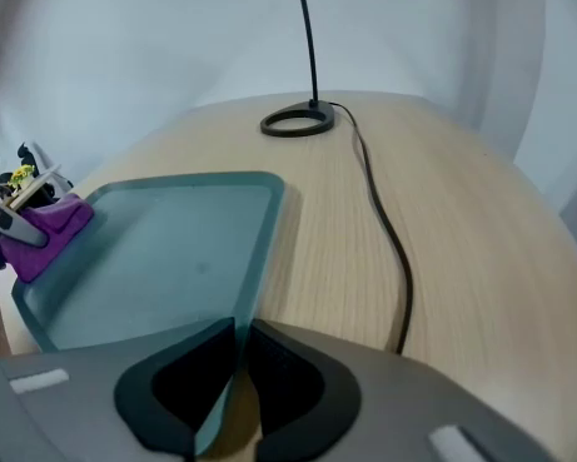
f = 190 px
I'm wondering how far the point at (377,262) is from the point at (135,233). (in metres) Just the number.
0.205

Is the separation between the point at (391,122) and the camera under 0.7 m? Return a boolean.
true

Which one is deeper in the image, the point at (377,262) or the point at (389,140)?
point at (389,140)

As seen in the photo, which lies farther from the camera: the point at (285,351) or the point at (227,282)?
point at (227,282)

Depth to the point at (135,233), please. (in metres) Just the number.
0.143

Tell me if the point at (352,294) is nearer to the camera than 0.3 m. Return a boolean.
true

